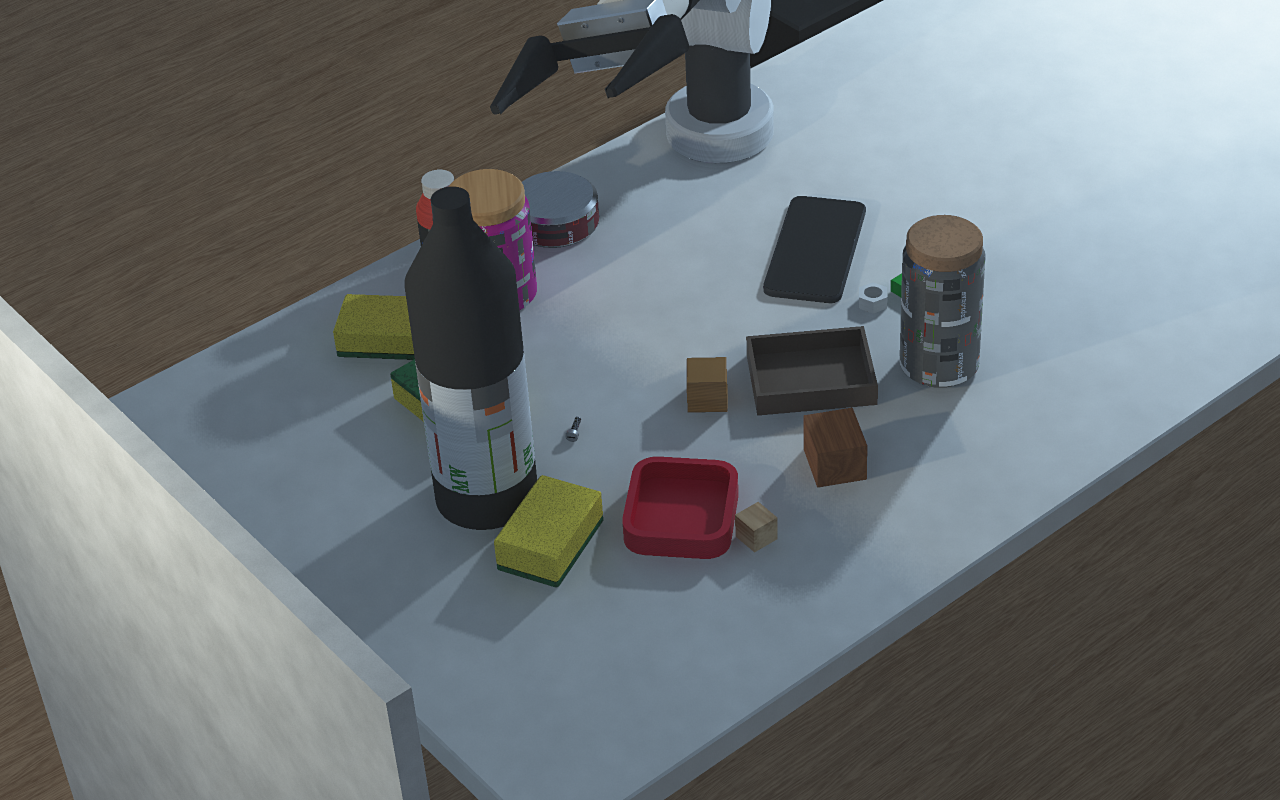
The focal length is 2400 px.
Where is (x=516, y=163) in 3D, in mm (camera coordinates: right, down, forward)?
(-196, -375, 3799)

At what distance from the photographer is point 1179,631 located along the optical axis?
2.972m

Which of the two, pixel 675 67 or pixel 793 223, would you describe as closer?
pixel 793 223

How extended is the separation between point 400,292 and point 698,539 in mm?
460

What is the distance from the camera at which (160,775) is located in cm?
207.6

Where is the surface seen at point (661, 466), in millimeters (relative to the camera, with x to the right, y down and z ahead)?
(18, 56, 2032)

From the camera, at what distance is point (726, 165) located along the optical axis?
2.385 meters

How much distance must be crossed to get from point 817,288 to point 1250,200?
438mm

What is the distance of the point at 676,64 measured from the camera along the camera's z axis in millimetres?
3992

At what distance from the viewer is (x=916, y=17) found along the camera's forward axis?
2574 mm

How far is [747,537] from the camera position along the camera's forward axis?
196.9cm

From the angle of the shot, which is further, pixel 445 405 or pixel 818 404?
pixel 818 404

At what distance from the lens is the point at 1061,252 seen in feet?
7.392

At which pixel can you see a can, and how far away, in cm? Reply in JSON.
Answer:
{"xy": [561, 208], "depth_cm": 228.5}

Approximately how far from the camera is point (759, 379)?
213.1cm

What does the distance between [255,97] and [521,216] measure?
75.60 inches

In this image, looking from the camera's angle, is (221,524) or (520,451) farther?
(520,451)

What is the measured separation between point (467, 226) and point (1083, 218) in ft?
2.348
